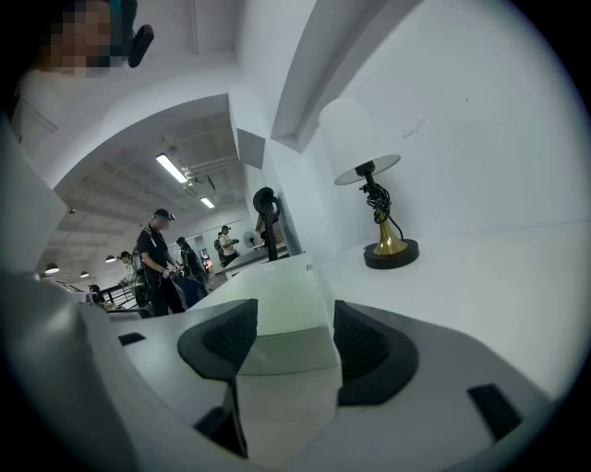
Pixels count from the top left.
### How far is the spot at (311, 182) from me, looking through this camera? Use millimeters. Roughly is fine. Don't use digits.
Eight hundred millimetres

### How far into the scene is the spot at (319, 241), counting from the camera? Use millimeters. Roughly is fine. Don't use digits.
Seven hundred ninety-five millimetres

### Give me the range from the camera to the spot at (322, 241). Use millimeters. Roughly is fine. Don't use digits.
Eight hundred one millimetres

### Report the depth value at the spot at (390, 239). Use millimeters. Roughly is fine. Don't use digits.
Two hundred eighty-nine millimetres

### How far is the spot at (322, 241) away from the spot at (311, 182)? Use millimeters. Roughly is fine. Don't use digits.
Three hundred sixty-three millimetres

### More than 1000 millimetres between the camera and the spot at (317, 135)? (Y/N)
N

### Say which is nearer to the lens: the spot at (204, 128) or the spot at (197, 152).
The spot at (204, 128)

